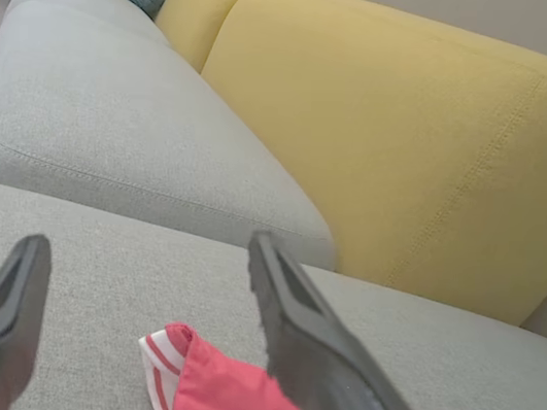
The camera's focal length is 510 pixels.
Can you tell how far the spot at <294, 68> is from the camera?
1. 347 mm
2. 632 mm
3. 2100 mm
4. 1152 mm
4
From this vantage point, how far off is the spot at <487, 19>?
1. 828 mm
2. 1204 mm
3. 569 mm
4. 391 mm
2
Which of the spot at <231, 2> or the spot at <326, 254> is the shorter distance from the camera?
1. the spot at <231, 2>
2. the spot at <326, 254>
2
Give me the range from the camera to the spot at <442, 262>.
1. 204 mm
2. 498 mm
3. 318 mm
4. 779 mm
4
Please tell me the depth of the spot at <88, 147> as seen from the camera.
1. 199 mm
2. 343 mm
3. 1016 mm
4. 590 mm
4
